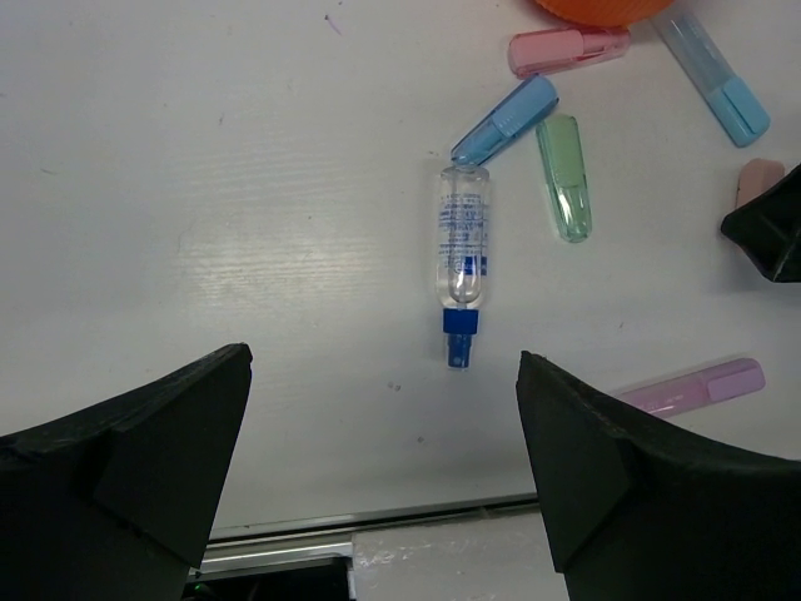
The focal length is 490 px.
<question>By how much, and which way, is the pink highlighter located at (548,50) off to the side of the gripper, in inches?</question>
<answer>4.1 inches right.</answer>
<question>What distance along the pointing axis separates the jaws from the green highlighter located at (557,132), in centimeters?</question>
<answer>21.6 centimeters.</answer>
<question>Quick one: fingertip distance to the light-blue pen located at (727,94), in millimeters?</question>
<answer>335 millimeters.</answer>
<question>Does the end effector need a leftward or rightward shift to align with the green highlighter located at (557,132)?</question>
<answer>Right.</answer>
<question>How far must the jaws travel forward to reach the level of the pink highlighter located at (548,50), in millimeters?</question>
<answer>258 millimeters.</answer>
